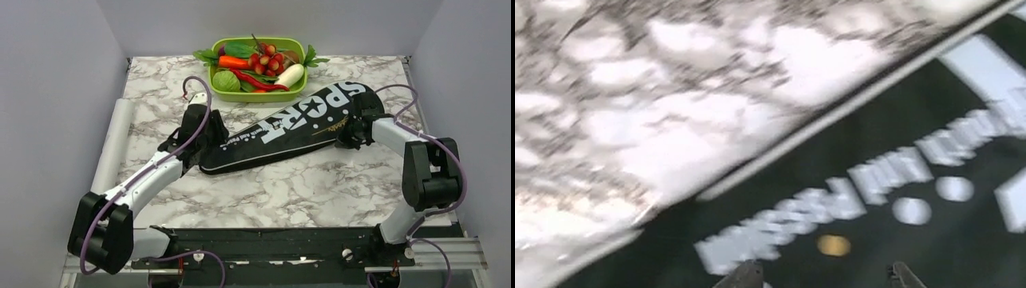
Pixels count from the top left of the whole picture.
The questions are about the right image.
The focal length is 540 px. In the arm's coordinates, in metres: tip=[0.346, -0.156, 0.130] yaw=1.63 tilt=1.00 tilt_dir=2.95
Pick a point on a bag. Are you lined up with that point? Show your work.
Bag: pixel (981, 227)
Where the gripper would land if it went straight down: (747, 262)
Gap right in the image ≈ 0.133 m
Gap up in the image ≈ 0.019 m
Image right, in the arm's axes = (cos(yaw), sin(yaw)) = (cos(1.63), sin(1.63)) = (-0.059, 0.998)
Image up, in the arm's axes = (-sin(yaw), cos(yaw)) = (-0.998, -0.059)
Move = gap right × image right + gap up × image up = 0.133 × (-0.059, 0.998) + 0.019 × (-0.998, -0.059) = (-0.027, 0.132) m
Target = tip + move = (0.346, -0.156) + (-0.027, 0.132) = (0.319, -0.024) m
Distance to move = √((-0.027)² + 0.132²) = 0.135 m
Lined up (within 0.02 m)? 0.135 ≥ 0.02, so no
